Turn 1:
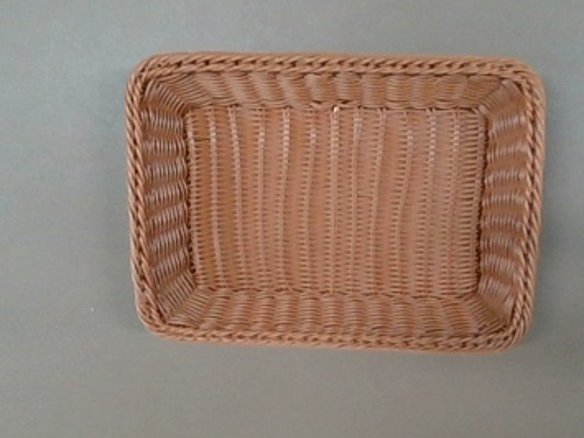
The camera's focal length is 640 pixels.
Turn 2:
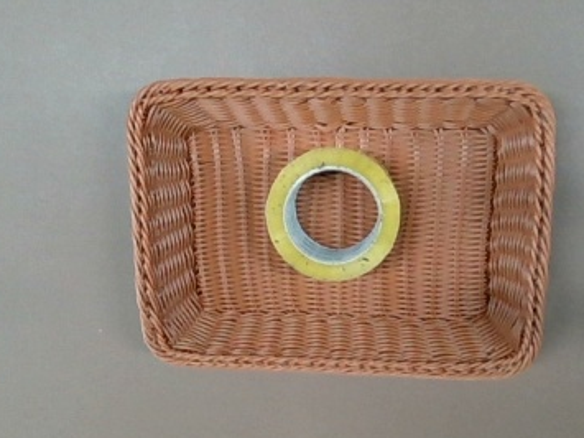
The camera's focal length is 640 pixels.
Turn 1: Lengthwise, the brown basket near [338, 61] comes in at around 34.6 centimeters.
